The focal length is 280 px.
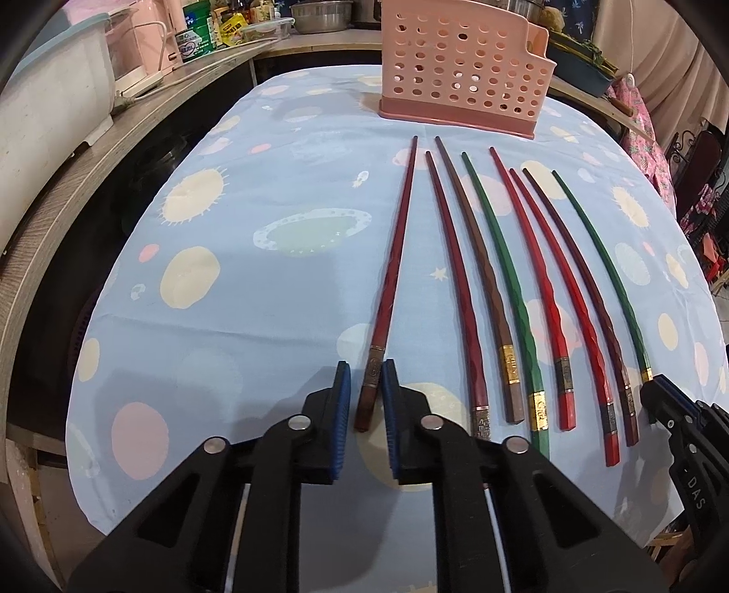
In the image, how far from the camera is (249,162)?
0.214 metres

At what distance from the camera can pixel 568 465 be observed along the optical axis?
0.096 meters

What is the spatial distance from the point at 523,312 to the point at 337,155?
183 mm

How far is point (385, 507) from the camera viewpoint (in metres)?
0.095

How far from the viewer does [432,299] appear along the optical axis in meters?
0.145

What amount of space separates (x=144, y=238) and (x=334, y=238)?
0.164m

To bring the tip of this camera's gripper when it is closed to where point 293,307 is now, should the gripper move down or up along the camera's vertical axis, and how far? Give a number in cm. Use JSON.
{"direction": "up", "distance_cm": 2.9}

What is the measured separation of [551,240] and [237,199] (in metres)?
0.233

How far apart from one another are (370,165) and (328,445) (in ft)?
0.645

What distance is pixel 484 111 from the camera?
0.748 ft

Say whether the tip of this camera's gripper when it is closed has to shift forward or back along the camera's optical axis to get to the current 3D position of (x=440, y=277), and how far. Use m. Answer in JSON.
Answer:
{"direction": "forward", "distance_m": 0.022}

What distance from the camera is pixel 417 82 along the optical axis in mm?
216

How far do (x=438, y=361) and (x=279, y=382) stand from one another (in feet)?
0.251

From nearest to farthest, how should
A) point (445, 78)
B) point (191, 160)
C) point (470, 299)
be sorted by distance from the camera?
point (470, 299) < point (445, 78) < point (191, 160)

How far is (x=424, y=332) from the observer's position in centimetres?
13.6

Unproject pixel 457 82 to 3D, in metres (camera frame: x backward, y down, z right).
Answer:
(-0.205, -0.209, 0.090)

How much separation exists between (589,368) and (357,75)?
18.83 inches

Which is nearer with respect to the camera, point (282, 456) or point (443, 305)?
point (282, 456)

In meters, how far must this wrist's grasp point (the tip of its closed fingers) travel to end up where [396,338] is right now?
0.021

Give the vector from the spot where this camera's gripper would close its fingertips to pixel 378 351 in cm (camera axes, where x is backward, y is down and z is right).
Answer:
(0.0, -0.8, 0.6)

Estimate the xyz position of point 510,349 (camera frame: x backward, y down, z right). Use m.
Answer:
(-0.127, 0.027, 0.074)

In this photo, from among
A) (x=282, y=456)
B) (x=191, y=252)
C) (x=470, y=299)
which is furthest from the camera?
(x=191, y=252)

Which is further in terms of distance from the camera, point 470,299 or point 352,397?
point 470,299

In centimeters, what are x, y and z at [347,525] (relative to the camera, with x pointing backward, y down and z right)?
(-9.1, 9.9, -0.8)

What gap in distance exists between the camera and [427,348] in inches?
5.21

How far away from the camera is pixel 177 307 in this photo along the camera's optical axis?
0.143 metres

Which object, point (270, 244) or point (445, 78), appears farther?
point (445, 78)
